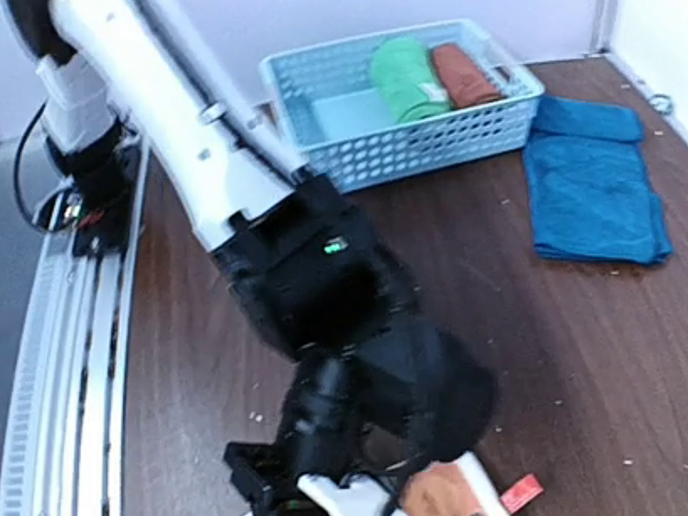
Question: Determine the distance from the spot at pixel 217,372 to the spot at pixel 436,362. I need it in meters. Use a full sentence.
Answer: Taking depth into account, the spot at pixel 217,372 and the spot at pixel 436,362 are 0.277 meters apart.

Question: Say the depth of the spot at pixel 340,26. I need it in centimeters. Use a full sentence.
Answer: The camera is separated from the spot at pixel 340,26 by 78.2 centimeters.

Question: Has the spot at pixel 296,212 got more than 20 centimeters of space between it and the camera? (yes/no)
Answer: Yes

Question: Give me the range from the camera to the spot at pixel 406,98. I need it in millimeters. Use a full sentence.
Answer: From the viewpoint of this photo, the spot at pixel 406,98 is 644 millimeters away.

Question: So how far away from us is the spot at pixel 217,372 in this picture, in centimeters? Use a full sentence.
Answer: The spot at pixel 217,372 sits 49.8 centimeters from the camera.

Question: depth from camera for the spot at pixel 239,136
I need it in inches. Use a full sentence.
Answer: The estimated depth of the spot at pixel 239,136 from the camera is 11.4 inches.

